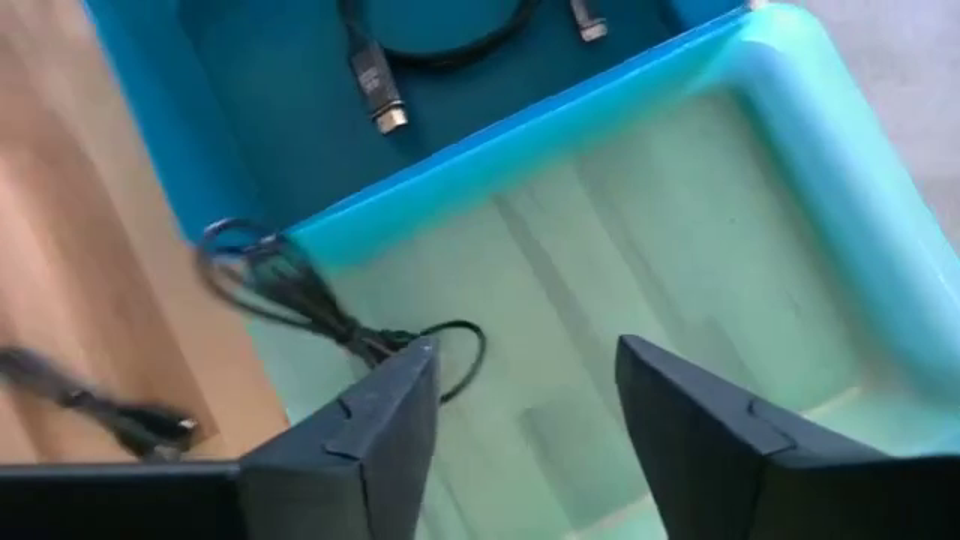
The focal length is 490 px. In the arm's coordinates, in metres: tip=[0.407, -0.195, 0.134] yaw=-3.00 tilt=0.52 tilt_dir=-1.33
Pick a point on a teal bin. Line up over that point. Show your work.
Teal bin: at (780, 242)
Where the gripper would land: (523, 350)
Error right in the image ≈ 0.133 m
Error up in the image ≈ 0.056 m
Image right, in the arm's axes = (cos(yaw), sin(yaw)) = (cos(-3.00), sin(-3.00)) = (-0.990, -0.141)
Image up, in the arm's axes = (-sin(yaw), cos(yaw)) = (0.141, -0.990)
Move = error right · image right + error up · image up = 0.133 · (-0.990, -0.141) + 0.056 · (0.141, -0.990) = (-0.124, -0.074) m
Goal = tip + move = (0.407, -0.195) + (-0.124, -0.074) = (0.283, -0.269) m
Distance to move = √((-0.124)² + (-0.074)²) = 0.144 m
Lined up already (within 0.02 m)? 0.144 ≥ 0.02, so no
